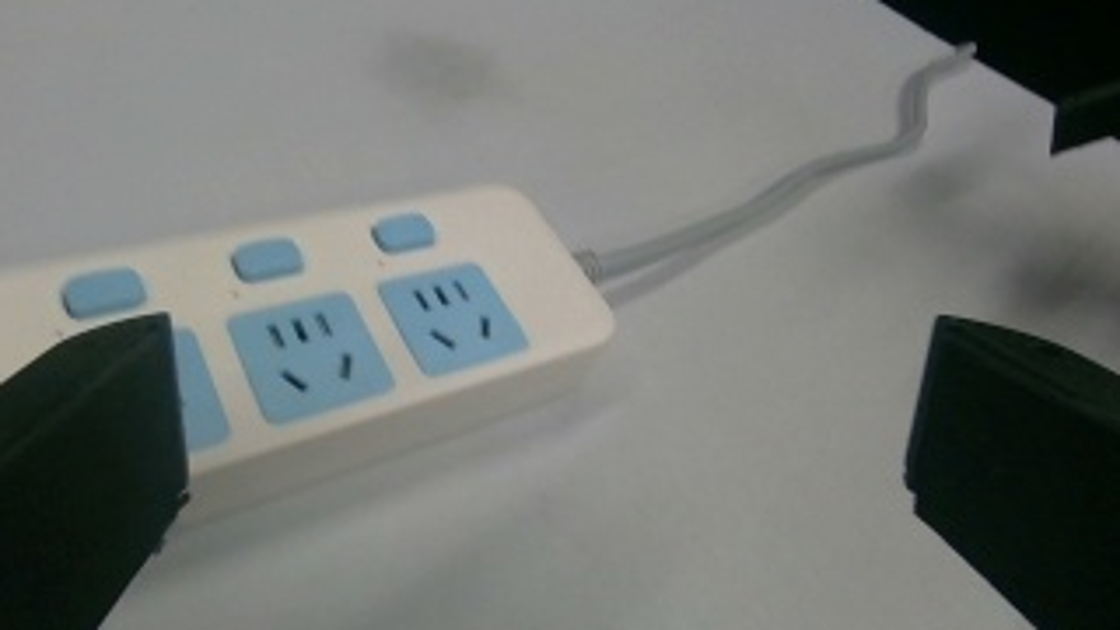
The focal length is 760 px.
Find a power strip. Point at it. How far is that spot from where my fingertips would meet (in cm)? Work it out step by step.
Where the fingertips would meet: pixel (545, 334), depth ≈ 11.2 cm
Power strip: pixel (379, 323), depth ≈ 20.4 cm
Ahead = object depth − fingertip depth = 20.4 − 11.2 = 9.2 cm
Right of the fingertips ≈ -3.6 cm
Down from the fingertips ≈ 0.3 cm
Total distance = √(ahead² + right² + down²) = √(9.2² + (-3.6)² + 0.3²) = 9.9 cm
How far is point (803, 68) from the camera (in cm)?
44.0
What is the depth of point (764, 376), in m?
0.268
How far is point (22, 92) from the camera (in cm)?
26.7
